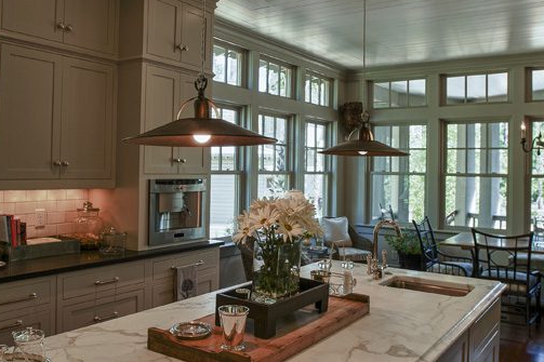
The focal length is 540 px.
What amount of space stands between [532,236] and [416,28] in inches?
89.4

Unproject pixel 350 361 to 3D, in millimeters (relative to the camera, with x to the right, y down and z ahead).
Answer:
(248, 570, 1730)

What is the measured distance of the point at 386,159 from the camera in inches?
297

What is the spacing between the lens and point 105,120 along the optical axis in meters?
3.83

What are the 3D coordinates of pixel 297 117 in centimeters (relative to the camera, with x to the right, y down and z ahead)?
(31, -78, 648)

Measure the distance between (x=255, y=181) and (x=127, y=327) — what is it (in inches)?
150

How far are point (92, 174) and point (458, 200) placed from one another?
487 cm

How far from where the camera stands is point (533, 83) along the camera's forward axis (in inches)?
254

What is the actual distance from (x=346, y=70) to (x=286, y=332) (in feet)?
19.8

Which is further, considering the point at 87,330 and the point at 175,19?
the point at 175,19

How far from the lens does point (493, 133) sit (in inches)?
266

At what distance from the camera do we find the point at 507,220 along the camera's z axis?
6.54 meters

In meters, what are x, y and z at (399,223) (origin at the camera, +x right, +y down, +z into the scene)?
(1.73, 0.57, 7.38)

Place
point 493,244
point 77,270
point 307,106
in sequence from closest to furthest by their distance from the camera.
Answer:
1. point 77,270
2. point 493,244
3. point 307,106

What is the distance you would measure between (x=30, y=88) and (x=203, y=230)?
67.3 inches

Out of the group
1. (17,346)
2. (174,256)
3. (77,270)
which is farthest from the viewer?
(174,256)

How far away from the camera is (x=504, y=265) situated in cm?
623

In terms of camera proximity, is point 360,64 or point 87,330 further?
point 360,64

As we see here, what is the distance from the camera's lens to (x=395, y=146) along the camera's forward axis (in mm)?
7377

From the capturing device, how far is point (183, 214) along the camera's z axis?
13.4 ft

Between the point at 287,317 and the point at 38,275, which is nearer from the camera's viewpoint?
the point at 287,317

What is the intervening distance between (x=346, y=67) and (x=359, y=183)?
5.29 feet

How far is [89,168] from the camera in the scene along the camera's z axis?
12.2 ft
